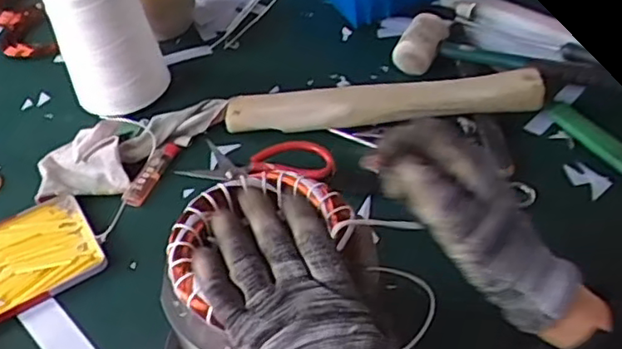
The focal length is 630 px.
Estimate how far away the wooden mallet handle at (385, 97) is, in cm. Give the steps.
Edge pixels: (224, 120), (545, 87)
Real span: about 36.6 cm
Apparent span = sqrt((545 - 224)^2 + (120 - 87)^2) = 323 px
Depth = focal length * real span / apparent span = 630 * 36.6 / 323 = 71.4 cm
